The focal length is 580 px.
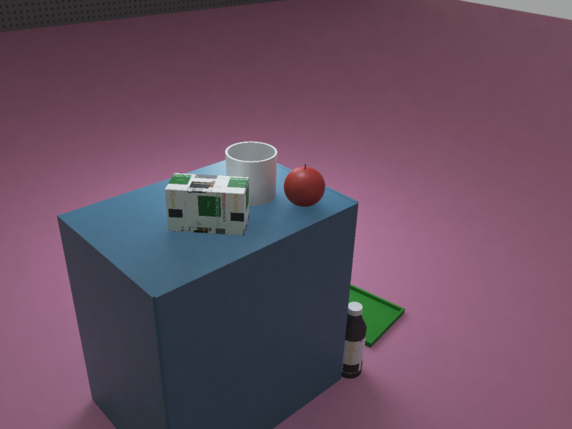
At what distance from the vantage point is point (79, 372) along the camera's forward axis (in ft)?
4.02

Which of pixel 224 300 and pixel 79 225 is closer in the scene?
pixel 224 300

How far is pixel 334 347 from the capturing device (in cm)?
115.8

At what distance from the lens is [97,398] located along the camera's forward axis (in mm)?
1130

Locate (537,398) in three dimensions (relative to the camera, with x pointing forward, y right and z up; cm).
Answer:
(119.5, 51.8, -38.0)

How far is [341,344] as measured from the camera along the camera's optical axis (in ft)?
3.85

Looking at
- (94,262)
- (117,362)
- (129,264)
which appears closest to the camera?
(129,264)

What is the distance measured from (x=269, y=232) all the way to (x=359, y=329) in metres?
0.37

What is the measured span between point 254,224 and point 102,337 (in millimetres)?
324

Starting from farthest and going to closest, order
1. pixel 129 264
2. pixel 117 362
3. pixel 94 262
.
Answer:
pixel 117 362 → pixel 94 262 → pixel 129 264

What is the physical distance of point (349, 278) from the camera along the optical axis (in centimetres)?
109.8

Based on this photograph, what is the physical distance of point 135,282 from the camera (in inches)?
31.48

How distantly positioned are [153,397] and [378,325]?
2.116ft

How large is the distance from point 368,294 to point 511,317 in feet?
1.15

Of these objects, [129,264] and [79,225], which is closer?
[129,264]

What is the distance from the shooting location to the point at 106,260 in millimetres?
851

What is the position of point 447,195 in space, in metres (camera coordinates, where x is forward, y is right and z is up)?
(1.988, 0.553, 0.065)

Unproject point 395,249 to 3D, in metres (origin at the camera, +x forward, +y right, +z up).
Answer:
(1.677, 0.316, -0.102)

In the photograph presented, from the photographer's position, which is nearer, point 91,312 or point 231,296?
point 231,296

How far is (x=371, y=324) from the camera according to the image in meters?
1.38

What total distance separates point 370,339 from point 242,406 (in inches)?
16.79

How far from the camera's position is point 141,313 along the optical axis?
81.6 cm

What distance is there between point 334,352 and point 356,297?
32.1cm
